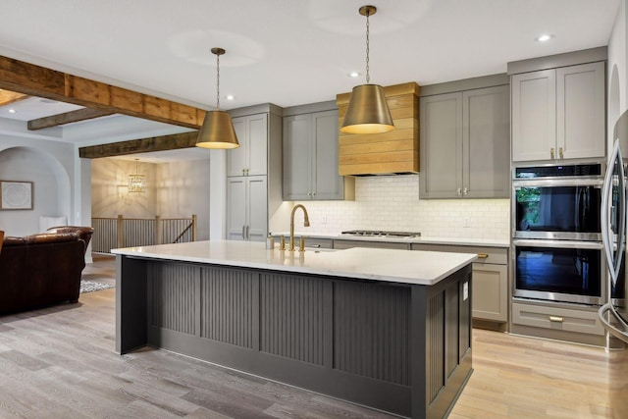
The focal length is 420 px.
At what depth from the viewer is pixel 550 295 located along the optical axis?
157 inches

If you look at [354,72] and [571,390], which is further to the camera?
[354,72]

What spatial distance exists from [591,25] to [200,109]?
15.5 ft

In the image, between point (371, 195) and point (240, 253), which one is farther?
point (371, 195)

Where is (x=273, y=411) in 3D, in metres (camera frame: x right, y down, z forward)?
(-0.25, 1.24, 2.58)

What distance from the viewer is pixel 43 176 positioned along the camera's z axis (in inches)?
369

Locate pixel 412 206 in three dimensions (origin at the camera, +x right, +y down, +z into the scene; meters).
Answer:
(1.26, -0.04, 5.36)

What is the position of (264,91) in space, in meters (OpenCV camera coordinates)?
(-0.63, -1.49, 5.30)

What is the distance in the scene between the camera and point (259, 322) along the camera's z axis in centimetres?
308

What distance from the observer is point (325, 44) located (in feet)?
12.5

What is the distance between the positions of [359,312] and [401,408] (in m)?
0.61

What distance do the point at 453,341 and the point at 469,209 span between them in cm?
253

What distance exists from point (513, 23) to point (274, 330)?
303 cm

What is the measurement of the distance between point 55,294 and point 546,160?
588cm

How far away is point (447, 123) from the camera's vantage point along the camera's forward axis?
15.8 feet

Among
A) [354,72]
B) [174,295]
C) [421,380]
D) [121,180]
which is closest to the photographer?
[421,380]

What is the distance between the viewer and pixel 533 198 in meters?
4.07

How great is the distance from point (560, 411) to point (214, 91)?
15.6 ft

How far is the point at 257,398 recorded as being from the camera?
9.03 ft

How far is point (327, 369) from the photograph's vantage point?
278 centimetres

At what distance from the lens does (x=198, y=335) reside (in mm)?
3424

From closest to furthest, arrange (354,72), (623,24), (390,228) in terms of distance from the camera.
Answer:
(623,24) < (354,72) < (390,228)

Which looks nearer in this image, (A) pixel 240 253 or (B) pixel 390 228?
(A) pixel 240 253
